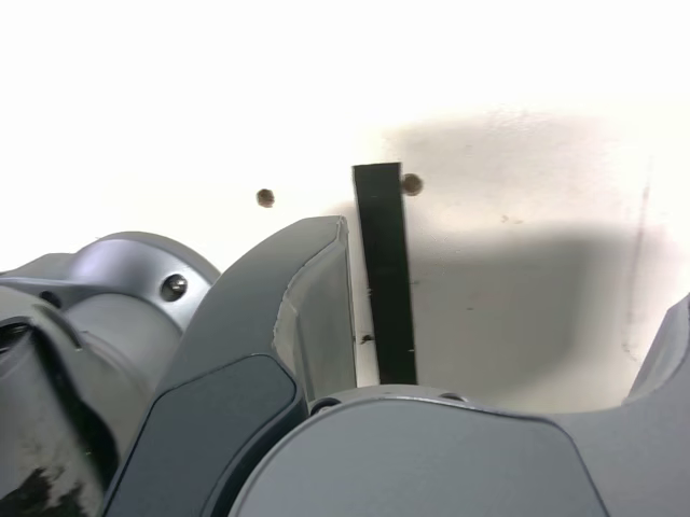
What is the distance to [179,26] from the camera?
0.542 ft

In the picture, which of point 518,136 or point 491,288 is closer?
point 518,136

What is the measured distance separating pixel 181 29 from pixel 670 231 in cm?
20.8

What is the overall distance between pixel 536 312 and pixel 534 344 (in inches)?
0.66

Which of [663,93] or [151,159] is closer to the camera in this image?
[663,93]

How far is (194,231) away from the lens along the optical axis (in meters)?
0.203

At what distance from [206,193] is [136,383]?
0.087 m

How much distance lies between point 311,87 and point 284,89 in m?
0.011

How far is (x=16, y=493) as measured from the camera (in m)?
0.115

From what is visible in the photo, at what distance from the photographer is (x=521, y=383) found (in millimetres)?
205

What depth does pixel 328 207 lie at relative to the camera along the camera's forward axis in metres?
0.185

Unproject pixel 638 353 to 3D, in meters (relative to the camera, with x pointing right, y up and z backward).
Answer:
(0.133, -0.042, -0.187)

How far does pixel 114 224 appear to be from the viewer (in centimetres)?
21.0

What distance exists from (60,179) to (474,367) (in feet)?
0.732

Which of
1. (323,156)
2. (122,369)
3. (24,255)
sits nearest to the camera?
(122,369)

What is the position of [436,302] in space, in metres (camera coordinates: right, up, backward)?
(0.044, -0.020, -0.195)

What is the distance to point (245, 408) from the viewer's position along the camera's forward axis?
0.066 m

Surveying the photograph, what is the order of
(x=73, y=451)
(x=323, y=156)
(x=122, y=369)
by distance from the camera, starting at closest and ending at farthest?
(x=73, y=451) < (x=122, y=369) < (x=323, y=156)

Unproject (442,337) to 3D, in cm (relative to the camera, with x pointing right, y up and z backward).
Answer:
(4.8, -3.8, -20.2)

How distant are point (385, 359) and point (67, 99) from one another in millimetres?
192

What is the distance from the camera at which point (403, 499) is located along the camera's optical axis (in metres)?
0.050

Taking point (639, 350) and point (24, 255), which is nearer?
point (639, 350)

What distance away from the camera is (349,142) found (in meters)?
0.172
